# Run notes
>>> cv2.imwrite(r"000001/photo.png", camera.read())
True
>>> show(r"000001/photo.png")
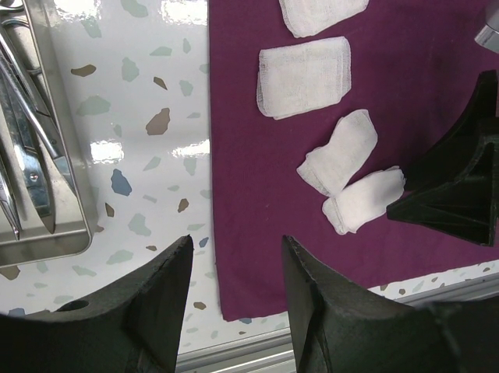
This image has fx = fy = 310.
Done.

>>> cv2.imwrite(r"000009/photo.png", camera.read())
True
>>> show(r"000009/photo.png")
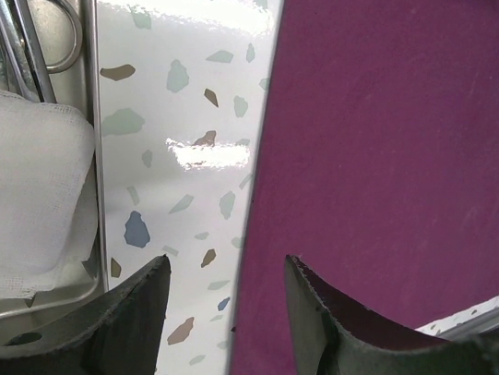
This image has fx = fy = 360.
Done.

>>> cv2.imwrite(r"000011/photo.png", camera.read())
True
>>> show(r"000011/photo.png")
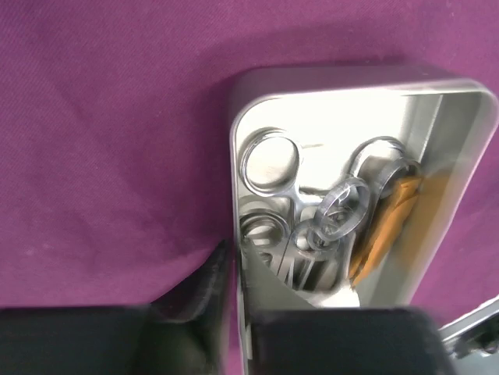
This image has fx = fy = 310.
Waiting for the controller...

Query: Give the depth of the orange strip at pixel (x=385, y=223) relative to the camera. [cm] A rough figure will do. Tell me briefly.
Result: That's 14cm.
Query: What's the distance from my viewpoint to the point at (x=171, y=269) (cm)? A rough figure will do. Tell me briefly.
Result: I'd say 15cm.
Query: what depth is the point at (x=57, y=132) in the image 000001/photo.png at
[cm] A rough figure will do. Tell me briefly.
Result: About 19cm.
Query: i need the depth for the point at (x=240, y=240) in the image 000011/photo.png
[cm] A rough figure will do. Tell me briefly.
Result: It's about 13cm away.
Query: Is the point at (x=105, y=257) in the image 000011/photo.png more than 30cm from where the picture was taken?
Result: No.
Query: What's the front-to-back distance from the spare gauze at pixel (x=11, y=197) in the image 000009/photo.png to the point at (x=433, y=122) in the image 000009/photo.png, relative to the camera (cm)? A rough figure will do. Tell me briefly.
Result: Approximately 14cm.
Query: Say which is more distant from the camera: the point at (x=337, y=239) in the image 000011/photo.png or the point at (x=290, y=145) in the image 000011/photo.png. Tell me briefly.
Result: The point at (x=337, y=239) in the image 000011/photo.png.
